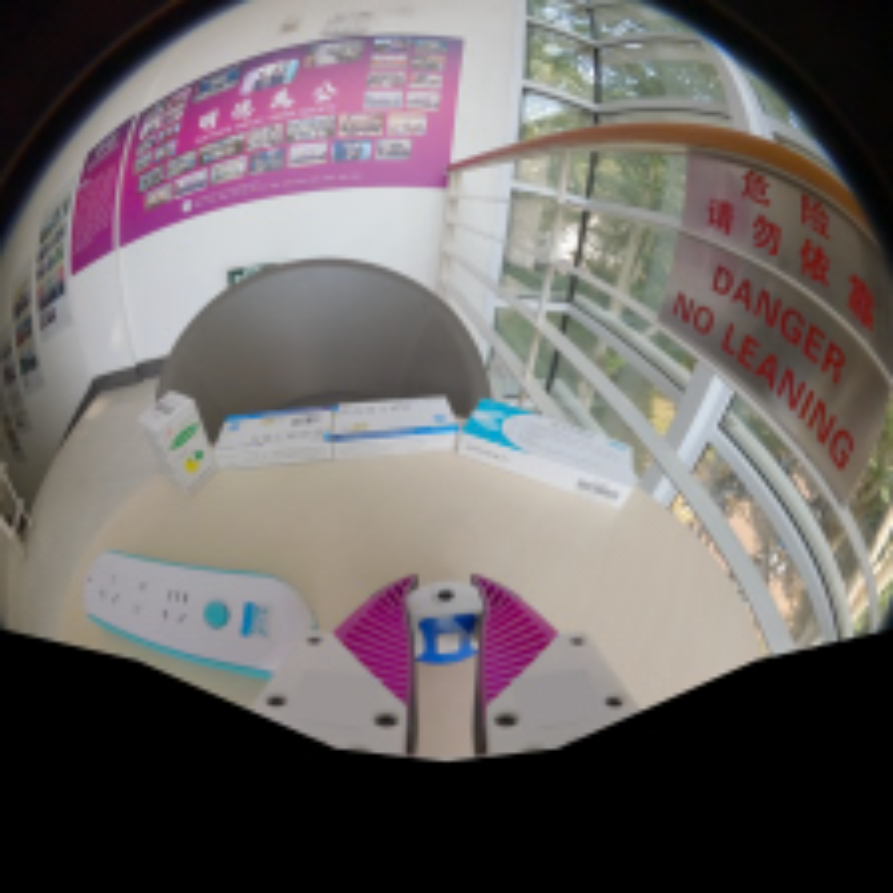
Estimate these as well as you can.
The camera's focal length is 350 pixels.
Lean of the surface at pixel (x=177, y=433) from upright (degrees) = 3
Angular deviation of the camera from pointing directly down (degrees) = 50
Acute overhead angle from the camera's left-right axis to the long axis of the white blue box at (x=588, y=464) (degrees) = 23
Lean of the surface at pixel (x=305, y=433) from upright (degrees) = 86
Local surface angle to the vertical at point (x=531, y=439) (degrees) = 89
